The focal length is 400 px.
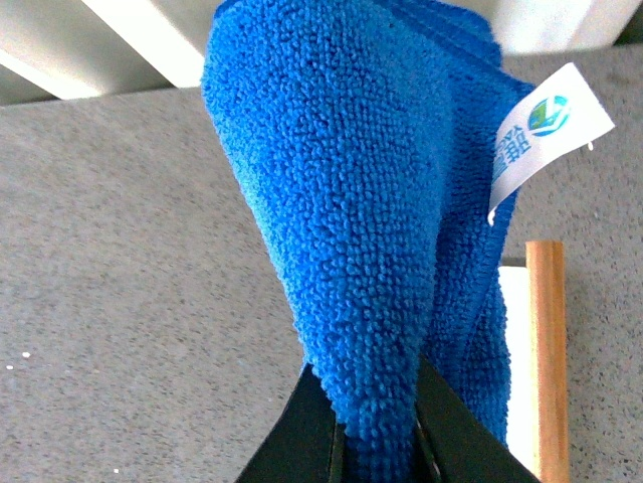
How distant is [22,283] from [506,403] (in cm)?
44.2

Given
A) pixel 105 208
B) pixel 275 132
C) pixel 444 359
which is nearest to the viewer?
pixel 275 132

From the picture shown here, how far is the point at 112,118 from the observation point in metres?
0.401

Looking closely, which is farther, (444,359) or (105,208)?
(105,208)

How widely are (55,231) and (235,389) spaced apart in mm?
245

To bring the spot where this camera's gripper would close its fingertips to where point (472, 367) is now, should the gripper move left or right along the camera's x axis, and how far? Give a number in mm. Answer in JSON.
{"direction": "right", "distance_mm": 32}

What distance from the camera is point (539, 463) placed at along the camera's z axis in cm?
15.5

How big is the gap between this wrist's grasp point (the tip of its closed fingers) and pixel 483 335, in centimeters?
3.8

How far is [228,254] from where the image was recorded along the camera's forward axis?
0.336 metres

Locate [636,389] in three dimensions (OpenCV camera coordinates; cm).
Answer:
(19.6, 8.8, 24.7)

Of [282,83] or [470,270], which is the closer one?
[282,83]

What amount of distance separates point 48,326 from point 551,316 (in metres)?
0.406

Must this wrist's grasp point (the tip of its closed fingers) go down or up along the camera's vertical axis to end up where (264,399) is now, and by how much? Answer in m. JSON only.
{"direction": "down", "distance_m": 0.094}

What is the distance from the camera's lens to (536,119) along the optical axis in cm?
12.0

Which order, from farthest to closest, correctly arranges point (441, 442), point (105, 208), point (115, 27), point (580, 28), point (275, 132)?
point (105, 208)
point (115, 27)
point (580, 28)
point (275, 132)
point (441, 442)

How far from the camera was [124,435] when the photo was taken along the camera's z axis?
1.068 ft

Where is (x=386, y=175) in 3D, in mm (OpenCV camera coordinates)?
(13, -14, 80)

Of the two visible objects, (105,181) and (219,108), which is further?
(105,181)

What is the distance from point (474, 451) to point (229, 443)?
0.285 m

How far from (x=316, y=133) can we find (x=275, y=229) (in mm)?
21

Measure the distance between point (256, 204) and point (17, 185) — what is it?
0.455m

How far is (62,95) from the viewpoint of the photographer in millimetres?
417

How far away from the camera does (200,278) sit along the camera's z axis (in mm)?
338

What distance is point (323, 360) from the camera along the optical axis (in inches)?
2.71

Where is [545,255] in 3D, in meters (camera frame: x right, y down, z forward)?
(0.097, 0.003, 0.172)

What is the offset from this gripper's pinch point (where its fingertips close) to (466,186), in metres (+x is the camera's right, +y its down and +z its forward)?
(0.037, -0.040, 0.023)

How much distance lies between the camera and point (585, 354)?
0.257 m
